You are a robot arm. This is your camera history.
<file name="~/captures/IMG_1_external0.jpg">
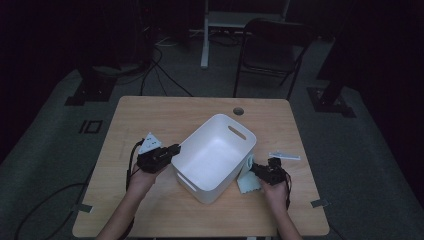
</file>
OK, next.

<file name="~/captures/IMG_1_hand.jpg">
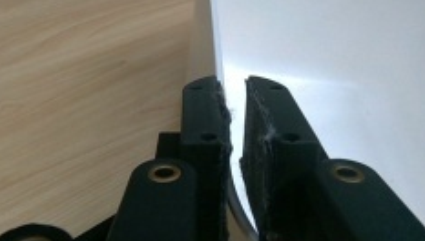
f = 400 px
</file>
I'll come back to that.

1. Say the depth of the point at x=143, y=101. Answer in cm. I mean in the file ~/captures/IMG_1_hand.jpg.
31
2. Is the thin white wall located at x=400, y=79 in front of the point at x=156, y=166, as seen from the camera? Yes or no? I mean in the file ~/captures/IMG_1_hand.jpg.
no
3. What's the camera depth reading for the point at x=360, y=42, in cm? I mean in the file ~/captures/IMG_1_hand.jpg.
31
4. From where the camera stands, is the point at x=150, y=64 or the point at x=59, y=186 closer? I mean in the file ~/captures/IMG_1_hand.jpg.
point at x=59, y=186
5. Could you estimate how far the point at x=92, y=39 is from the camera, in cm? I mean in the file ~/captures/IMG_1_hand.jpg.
35
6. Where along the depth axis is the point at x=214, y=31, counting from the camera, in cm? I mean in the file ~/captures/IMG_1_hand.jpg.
14
